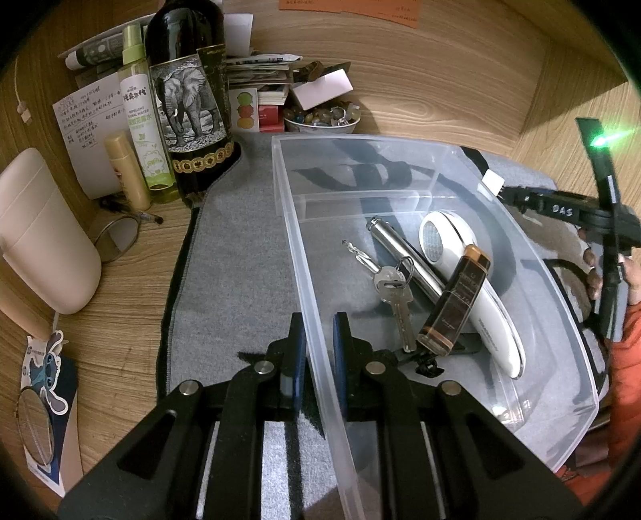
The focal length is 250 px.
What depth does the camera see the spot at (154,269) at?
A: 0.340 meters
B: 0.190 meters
B
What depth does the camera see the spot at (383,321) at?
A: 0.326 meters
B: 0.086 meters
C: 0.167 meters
C
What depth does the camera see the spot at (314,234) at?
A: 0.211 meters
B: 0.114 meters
A
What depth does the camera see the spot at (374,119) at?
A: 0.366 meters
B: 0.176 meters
A
